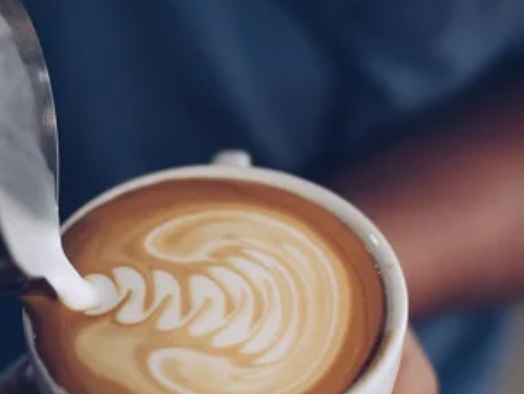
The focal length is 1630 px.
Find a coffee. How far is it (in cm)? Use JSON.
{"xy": [213, 308], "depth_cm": 45.4}
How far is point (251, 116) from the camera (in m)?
0.559
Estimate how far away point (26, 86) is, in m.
0.436
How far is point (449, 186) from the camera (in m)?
0.563
